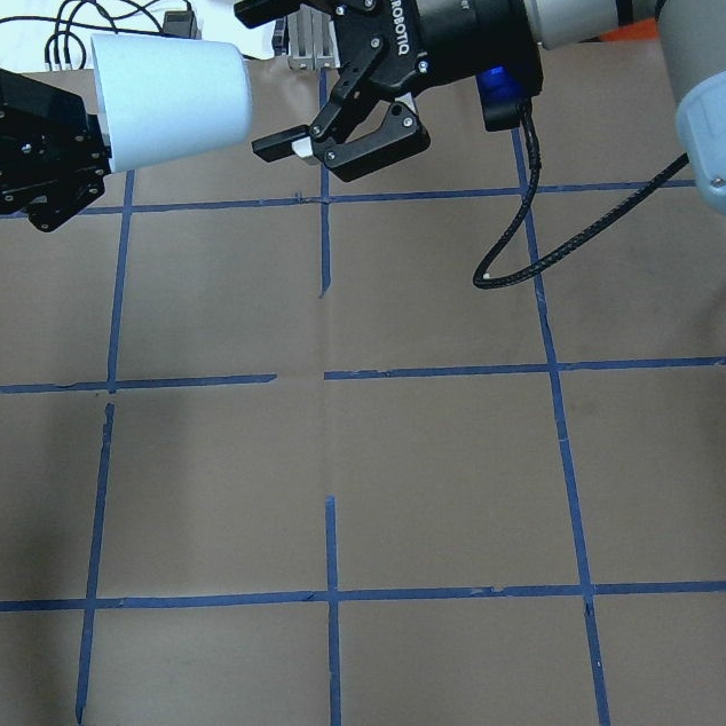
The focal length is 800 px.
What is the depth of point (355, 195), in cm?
98.3
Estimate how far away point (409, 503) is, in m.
0.82
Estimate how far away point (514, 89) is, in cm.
50.2
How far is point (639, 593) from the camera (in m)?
0.77
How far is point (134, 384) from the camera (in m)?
0.90
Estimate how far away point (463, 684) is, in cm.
74.3
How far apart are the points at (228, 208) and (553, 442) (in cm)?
47.4
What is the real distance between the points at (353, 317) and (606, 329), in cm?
28.2
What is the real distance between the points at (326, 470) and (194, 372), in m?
0.19
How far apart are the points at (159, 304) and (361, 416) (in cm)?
27.6
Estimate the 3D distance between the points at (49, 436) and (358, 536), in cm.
35.3
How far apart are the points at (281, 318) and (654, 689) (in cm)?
53.1
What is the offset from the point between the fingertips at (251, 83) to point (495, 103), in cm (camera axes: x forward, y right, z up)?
-0.1, 15.3, -1.3
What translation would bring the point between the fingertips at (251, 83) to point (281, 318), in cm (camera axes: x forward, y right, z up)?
41.2, 0.4, -11.2
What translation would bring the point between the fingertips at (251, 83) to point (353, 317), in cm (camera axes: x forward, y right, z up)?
40.6, 8.6, -11.2
